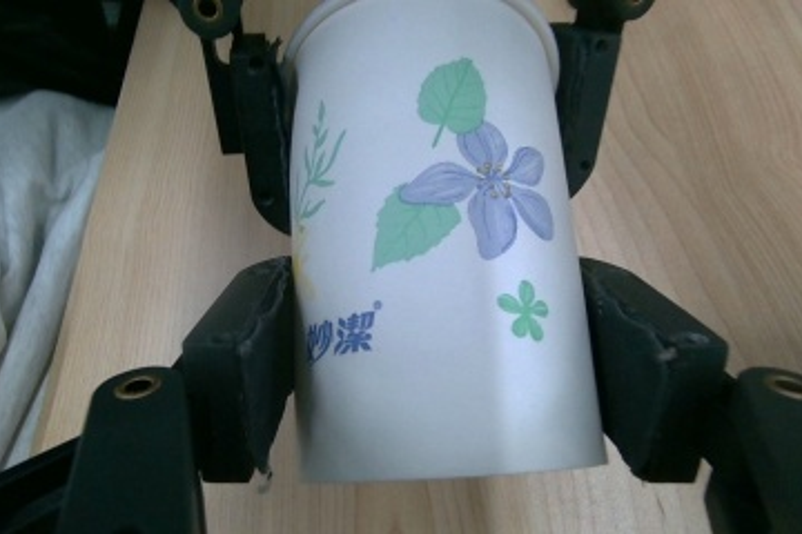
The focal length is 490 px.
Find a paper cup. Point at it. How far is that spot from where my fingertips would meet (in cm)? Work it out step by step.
Where the fingertips would meet: at (428, 303), depth ≈ 11.2 cm
Paper cup: at (446, 386), depth ≈ 6.2 cm
Forward = object depth - fingertip depth = 6.2 - 11.2 = -5.0 cm
Right of the fingertips ≈ -0.2 cm
Down from the fingertips ≈ 0.7 cm
Straight-line distance = √(forward² + right² + down²) = √((-5.0)² + (-0.2)² + 0.7²) = 5.1 cm
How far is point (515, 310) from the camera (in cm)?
6.6
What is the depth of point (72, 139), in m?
0.254
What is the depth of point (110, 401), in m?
0.061
